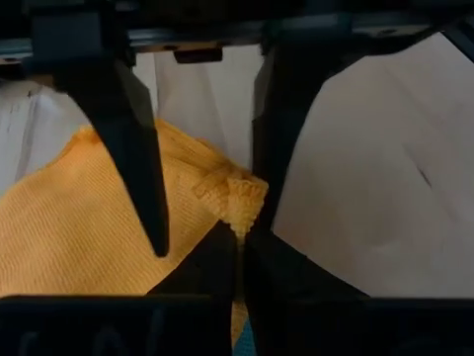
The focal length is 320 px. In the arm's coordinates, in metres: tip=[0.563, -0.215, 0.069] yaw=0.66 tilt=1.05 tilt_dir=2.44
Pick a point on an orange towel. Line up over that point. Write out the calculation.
Orange towel: at (235, 202)
Going straight down, the gripper lands at: (277, 294)
Offset right in the image ~ 0.001 m
Offset up in the image ~ 0.007 m
Image right, in the arm's axes = (cos(yaw), sin(yaw)) = (cos(0.66), sin(0.66)) = (0.790, 0.613)
Image up, in the arm's axes = (-sin(yaw), cos(yaw)) = (-0.613, 0.790)
Move = offset right * image right + offset up * image up = 0.001 * (0.790, 0.613) + 0.007 * (-0.613, 0.790) = (-0.004, 0.006) m
New position = tip + move = (0.563, -0.215) + (-0.004, 0.006) = (0.559, -0.209) m
Length of the move = sqrt((-0.004)**2 + 0.006**2) = 0.007 m
Lined up before the move (within 0.02 m)? 0.007 < 0.02, so yes
